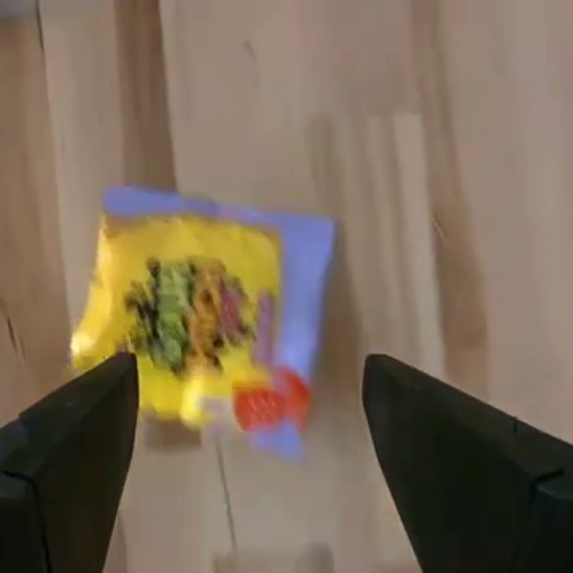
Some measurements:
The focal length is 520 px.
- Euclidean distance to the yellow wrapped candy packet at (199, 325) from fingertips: 2.7 in
